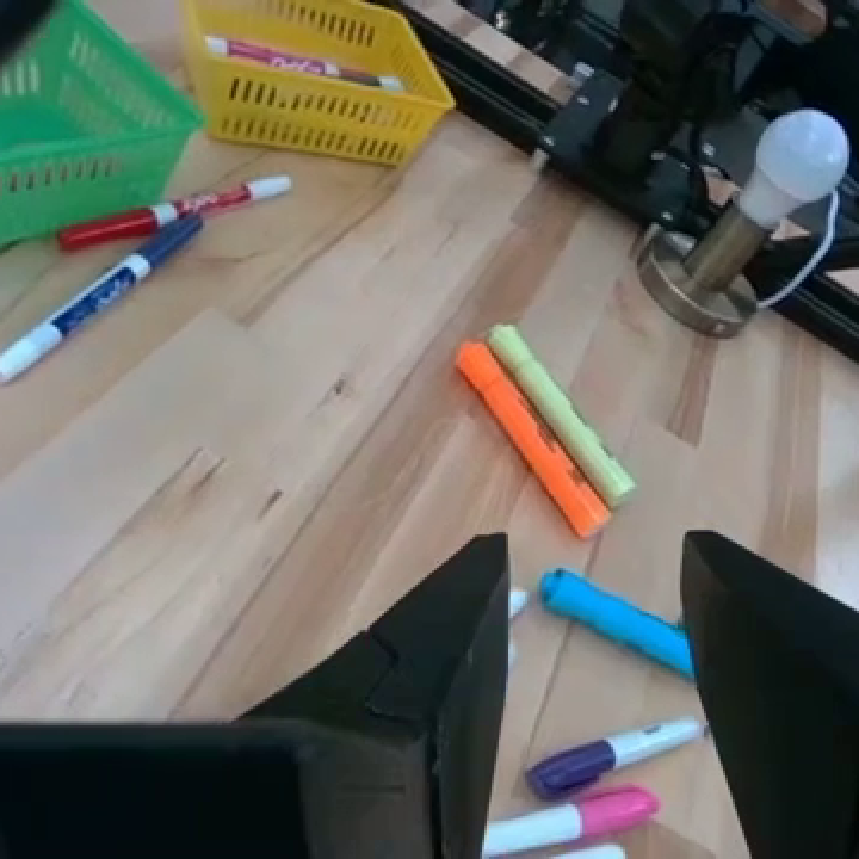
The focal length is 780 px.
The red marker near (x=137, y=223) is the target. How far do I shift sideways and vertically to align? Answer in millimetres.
202 to the left and 26 up
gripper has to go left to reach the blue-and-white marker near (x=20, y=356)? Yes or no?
Yes.
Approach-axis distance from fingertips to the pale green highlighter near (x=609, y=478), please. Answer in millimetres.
268
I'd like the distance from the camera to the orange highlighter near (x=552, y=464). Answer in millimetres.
389
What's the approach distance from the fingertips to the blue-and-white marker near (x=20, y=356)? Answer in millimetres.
196
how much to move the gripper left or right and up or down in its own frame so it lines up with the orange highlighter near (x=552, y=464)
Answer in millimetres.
1 to the left and 90 down
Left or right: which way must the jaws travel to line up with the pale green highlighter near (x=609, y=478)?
right
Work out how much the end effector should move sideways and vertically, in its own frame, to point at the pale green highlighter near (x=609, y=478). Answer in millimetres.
28 to the right and 100 down
